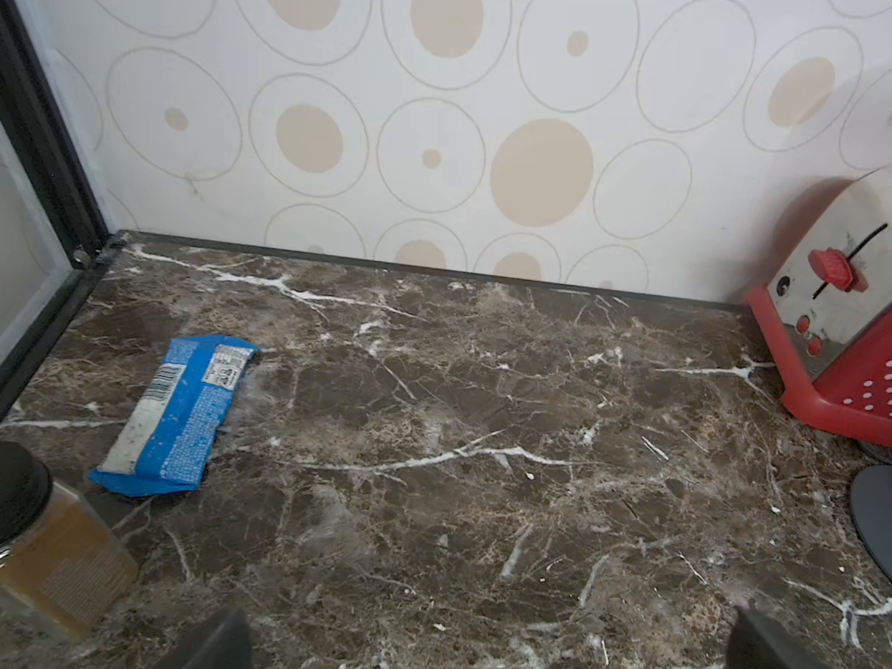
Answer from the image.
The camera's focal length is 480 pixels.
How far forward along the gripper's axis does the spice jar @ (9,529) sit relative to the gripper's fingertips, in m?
Approximately 0.080 metres
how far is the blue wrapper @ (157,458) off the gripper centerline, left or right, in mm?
Left by 211 millimetres
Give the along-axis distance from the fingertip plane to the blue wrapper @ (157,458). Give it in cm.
Approximately 18.5 centimetres
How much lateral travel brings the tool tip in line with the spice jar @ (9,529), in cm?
Left by 19.0 centimetres
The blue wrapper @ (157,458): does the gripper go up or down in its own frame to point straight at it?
Down
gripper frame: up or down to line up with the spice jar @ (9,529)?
Down
